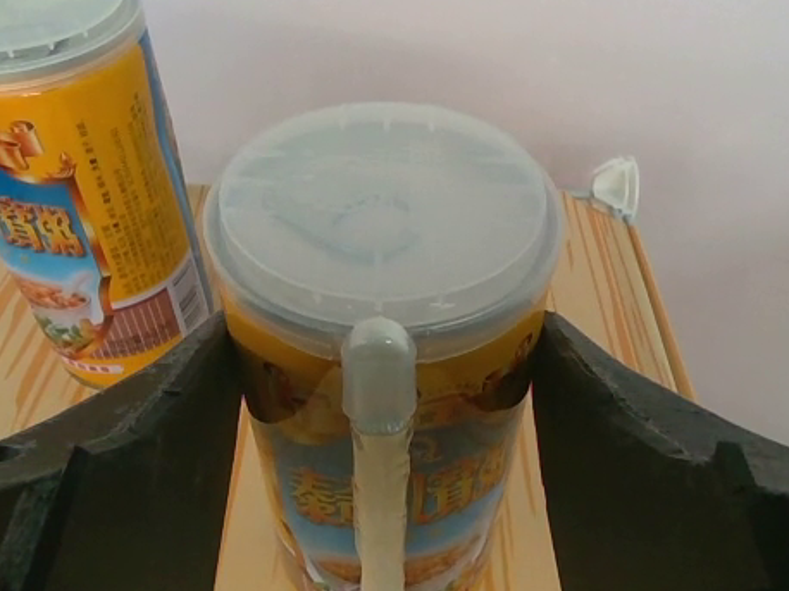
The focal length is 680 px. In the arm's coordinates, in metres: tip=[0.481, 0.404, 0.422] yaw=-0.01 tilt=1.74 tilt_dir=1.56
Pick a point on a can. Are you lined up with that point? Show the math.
Can: pixel (23, 54)
Where the gripper would land, going straight down: (389, 328)
Error right in the image ~ -0.092 m
Error up in the image ~ 0.059 m
Image right, in the arm's axes = (cos(yaw), sin(yaw)) = (cos(-0.01), sin(-0.01)) = (1.000, -0.010)
Image up, in the arm's axes = (-sin(yaw), cos(yaw)) = (0.010, 1.000)
Move = error right * image right + error up * image up = -0.092 * (1.000, -0.010) + 0.059 * (0.010, 1.000) = (-0.091, 0.060) m
Target = tip + move = (0.481, 0.404) + (-0.091, 0.060) = (0.390, 0.464) m
Distance to move = sqrt((-0.091)**2 + 0.060**2) = 0.109 m
Lined up (within 0.02 m)? 0.109 >= 0.02, so no
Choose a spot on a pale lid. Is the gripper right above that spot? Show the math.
Pale lid: pixel (410, 214)
Where the gripper would land, going straight down: (389, 328)
Error right in the image ~ 0.004 m
Error up in the image ~ -0.008 m (as if seen from straight overhead; perspective puts the point's pixel above the landing spot)
Image right, in the arm's axes = (cos(yaw), sin(yaw)) = (cos(-0.01), sin(-0.01)) = (1.000, -0.010)
Image up, in the arm's axes = (-sin(yaw), cos(yaw)) = (0.010, 1.000)
Move = error right * image right + error up * image up = 0.004 * (1.000, -0.010) + (-0.008) * (0.010, 1.000) = (0.004, -0.008) m
Target = tip + move = (0.481, 0.404) + (0.004, -0.008) = (0.485, 0.396) m
Distance to move = sqrt(0.004**2 + (-0.008)**2) = 0.009 m
Lined up (within 0.02 m)? 0.009 < 0.02, so yes
